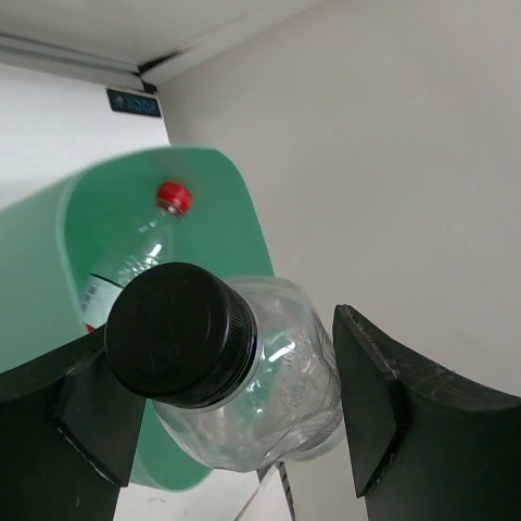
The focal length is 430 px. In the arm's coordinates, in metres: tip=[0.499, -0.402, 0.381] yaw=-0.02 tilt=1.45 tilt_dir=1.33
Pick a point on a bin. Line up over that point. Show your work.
Bin: at (20, 294)
Spot straight below the gripper: left of the picture
Offset right in the picture ≈ 0.002 m
Offset up in the picture ≈ 0.033 m
Picture right, in the arm's axes = (cos(yaw), sin(yaw)) = (cos(-0.02), sin(-0.02)) = (1.000, -0.020)
Picture up, in the arm's axes = (-sin(yaw), cos(yaw)) = (0.020, 1.000)
Move = offset right × picture right + offset up × picture up = 0.002 × (1.000, -0.020) + 0.033 × (0.020, 1.000) = (0.003, 0.033) m
Goal = tip + move = (0.499, -0.402) + (0.003, 0.033) = (0.502, -0.369) m
Length of the move = √(0.003² + 0.033²) = 0.033 m
Lined up before the move (within 0.02 m)? 0.033 ≥ 0.02, so no
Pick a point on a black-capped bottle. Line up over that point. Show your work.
Black-capped bottle: at (258, 392)
Spot straight below the gripper: left of the picture
Offset right in the picture ≈ -0.015 m (as if seen from straight overhead; perspective puts the point's pixel right of the landing spot)
Offset up in the picture ≈ -0.030 m
Picture right, in the arm's axes = (cos(yaw), sin(yaw)) = (cos(-0.02), sin(-0.02)) = (1.000, -0.020)
Picture up, in the arm's axes = (-sin(yaw), cos(yaw)) = (0.020, 1.000)
Move = offset right × picture right + offset up × picture up = -0.015 × (1.000, -0.020) + (-0.030) × (0.020, 1.000) = (-0.016, -0.030) m
Goal = tip + move = (0.499, -0.402) + (-0.016, -0.030) = (0.483, -0.432) m
Length of the move = √((-0.016)² + (-0.030)²) = 0.034 m
Lined up before the move (within 0.02 m)? 0.034 ≥ 0.02, so no
